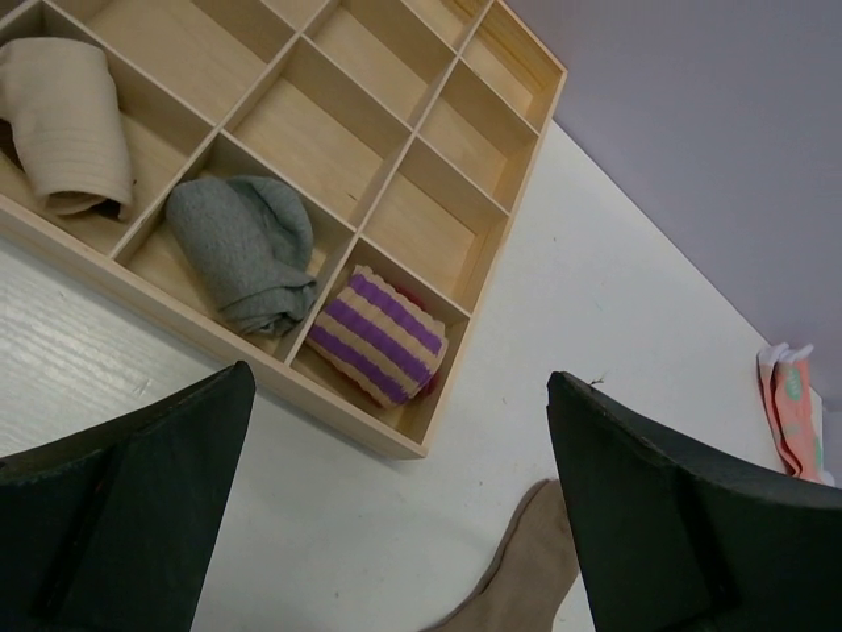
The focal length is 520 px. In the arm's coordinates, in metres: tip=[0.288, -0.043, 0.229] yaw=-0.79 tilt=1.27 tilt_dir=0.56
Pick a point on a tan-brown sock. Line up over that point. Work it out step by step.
Tan-brown sock: pixel (519, 595)
Where the gripper would land: (212, 436)
Offset right in the picture ≈ 0.249 m
Offset up in the picture ≈ -0.110 m
Picture right, in the arm's axes = (cos(yaw), sin(yaw)) = (cos(-0.79), sin(-0.79)) = (0.704, -0.710)
Picture up, in the arm's axes = (-sin(yaw), cos(yaw)) = (0.710, 0.704)
Move = offset right · picture right + offset up · picture up = 0.249 · (0.704, -0.710) + (-0.110) · (0.710, 0.704) = (0.097, -0.254) m
Target = tip + move = (0.288, -0.043) + (0.097, -0.254) = (0.385, -0.297) m
Length of the move = √(0.097² + (-0.254)²) = 0.272 m
Already lined up (within 0.02 m)? 0.272 ≥ 0.02, so no
